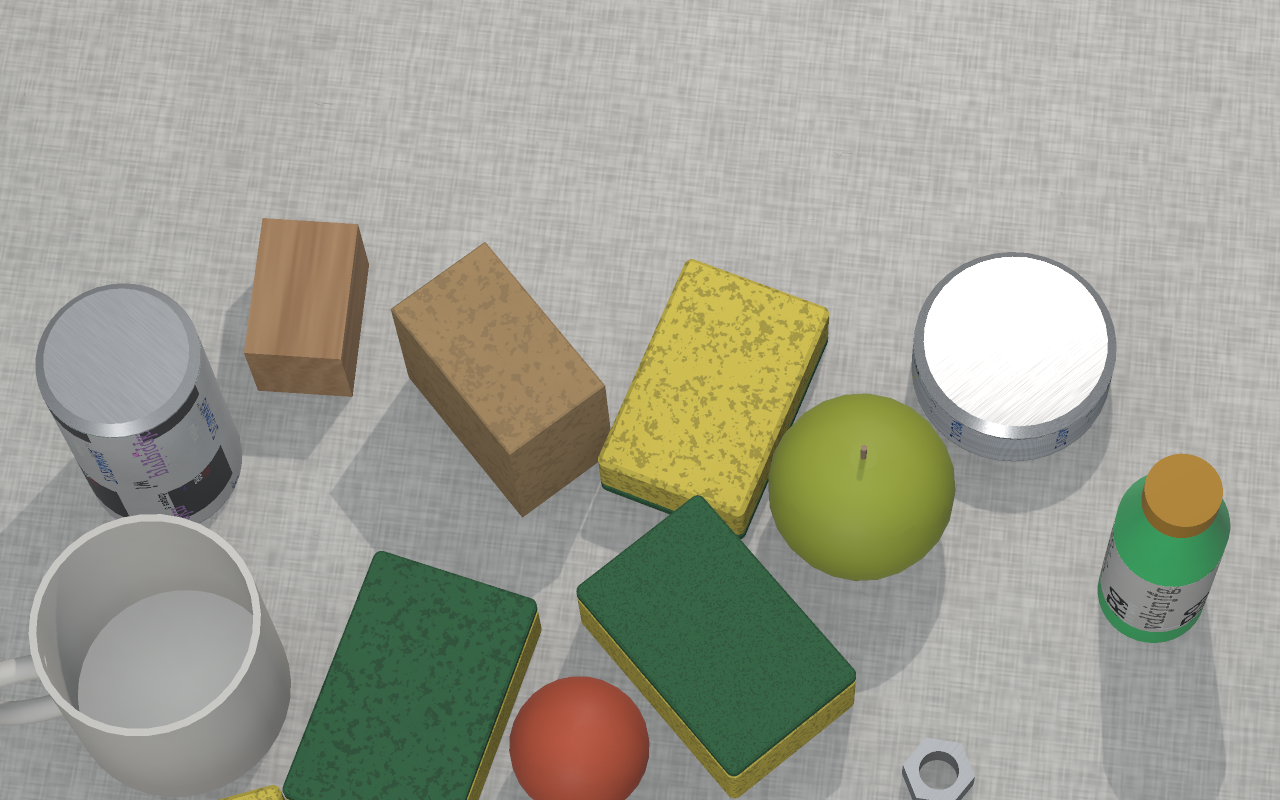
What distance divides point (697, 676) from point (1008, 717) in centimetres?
13.4

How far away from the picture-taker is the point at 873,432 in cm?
139.6

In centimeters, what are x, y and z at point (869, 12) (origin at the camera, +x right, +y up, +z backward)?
(10.3, 17.4, -154.5)

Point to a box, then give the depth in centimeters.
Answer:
(503, 378), 140.3 centimeters

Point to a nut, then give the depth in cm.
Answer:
(944, 754), 140.8 cm

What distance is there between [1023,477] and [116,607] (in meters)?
0.386

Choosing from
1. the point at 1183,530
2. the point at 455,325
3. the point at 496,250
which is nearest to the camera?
the point at 1183,530

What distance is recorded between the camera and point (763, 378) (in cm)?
144.7

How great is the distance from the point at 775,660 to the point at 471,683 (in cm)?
12.4

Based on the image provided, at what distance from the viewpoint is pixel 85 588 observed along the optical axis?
1.403 meters

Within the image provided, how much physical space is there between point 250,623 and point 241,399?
0.103m

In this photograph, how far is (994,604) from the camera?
1441 mm

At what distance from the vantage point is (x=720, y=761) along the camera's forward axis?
137.9 centimetres

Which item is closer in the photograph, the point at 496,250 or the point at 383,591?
the point at 383,591

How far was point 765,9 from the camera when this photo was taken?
1.547 metres

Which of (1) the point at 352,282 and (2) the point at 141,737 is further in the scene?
(1) the point at 352,282

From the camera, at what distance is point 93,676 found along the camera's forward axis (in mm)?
1439

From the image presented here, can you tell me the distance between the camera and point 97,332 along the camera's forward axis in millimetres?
1368

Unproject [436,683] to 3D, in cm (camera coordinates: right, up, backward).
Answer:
(-8.3, -11.5, -140.1)
